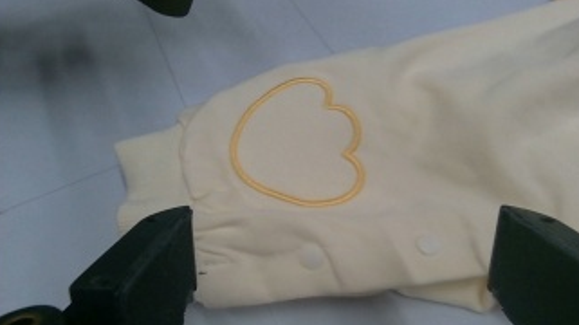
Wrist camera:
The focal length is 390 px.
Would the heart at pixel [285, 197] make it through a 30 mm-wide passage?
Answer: No
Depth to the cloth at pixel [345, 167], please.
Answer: 169 mm
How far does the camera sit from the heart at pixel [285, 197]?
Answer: 162 mm
